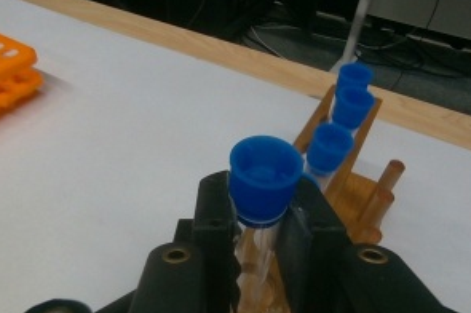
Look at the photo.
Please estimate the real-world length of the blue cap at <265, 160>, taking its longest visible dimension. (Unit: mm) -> 23 mm.
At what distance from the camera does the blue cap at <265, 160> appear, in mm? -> 87 mm.
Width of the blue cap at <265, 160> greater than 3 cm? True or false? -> False.
